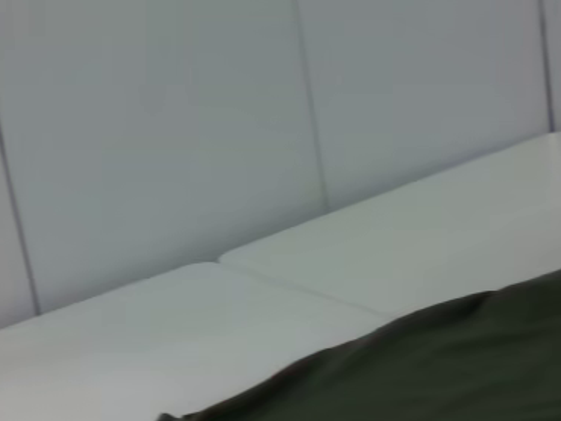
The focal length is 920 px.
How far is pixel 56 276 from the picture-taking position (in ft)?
3.180

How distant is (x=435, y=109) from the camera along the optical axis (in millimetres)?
1218

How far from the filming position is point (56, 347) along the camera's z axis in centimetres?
84.9

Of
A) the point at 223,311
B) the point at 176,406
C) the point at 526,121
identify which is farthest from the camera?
the point at 526,121

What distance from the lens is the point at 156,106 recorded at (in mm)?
1006

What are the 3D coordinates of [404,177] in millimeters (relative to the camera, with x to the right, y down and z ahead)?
(160, -43, 1212)

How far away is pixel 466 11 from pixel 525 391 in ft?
2.329

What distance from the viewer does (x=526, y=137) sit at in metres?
1.301

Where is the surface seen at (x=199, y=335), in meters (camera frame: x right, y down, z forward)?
(-0.072, 0.111, 0.816)

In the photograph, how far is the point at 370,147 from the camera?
117.8cm

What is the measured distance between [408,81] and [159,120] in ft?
1.158

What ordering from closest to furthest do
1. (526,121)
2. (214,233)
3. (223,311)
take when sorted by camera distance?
(223,311) < (214,233) < (526,121)

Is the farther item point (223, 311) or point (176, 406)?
point (223, 311)

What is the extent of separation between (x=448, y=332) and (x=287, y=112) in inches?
17.82

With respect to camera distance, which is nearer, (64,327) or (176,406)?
(176,406)

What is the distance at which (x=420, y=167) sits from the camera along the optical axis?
4.009ft

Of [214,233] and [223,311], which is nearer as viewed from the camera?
[223,311]

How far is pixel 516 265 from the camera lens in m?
0.848

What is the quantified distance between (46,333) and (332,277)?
284 millimetres

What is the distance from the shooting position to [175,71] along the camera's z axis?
3.321 ft

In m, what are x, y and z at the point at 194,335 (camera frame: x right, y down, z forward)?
(-0.076, 0.111, 0.819)

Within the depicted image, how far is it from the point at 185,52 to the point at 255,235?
9.35 inches

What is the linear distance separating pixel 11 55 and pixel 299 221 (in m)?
0.411
